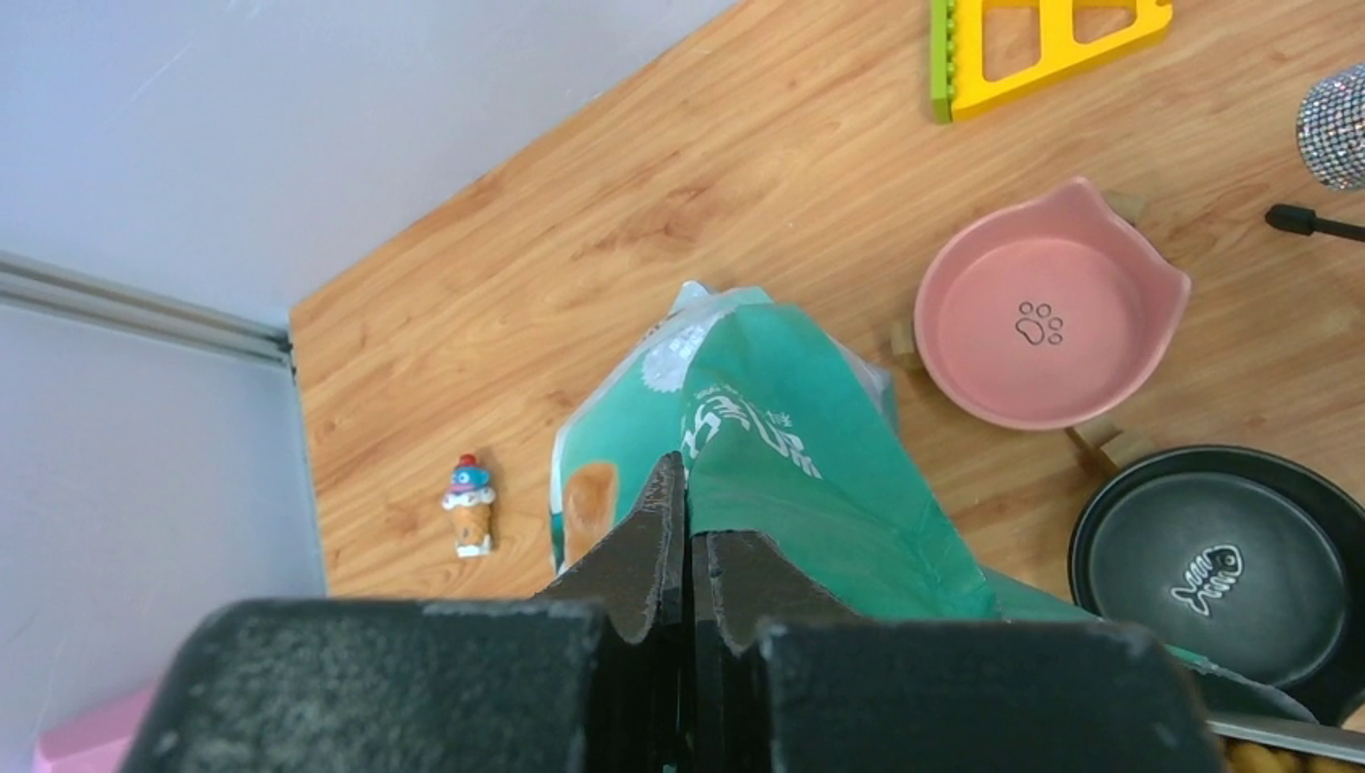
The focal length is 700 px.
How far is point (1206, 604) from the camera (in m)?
0.34
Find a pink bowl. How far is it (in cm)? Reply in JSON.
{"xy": [1050, 305], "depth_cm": 39.5}
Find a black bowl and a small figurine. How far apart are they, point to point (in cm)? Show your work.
Black bowl: at (1220, 532), depth ≈ 34.2 cm
Small figurine: at (470, 495), depth ≈ 54.1 cm
Gap across the image ≈ 43.6 cm
Depth gap = 54.1 - 34.2 = 19.9 cm
Distance = √(gap across the image² + depth gap²) = √(43.6² + 19.9²) = 47.9 cm
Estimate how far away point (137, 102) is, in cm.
47.5
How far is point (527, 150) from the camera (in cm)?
62.5
